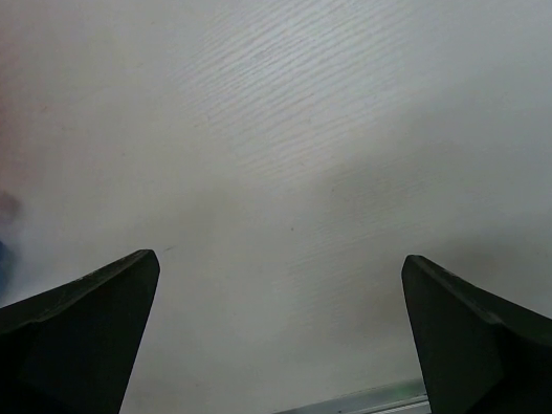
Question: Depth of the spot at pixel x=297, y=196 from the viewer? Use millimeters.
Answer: 289

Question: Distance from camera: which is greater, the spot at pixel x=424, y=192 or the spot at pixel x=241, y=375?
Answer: spot at pixel x=241, y=375

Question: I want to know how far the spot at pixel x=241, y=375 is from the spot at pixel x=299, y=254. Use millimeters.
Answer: 117

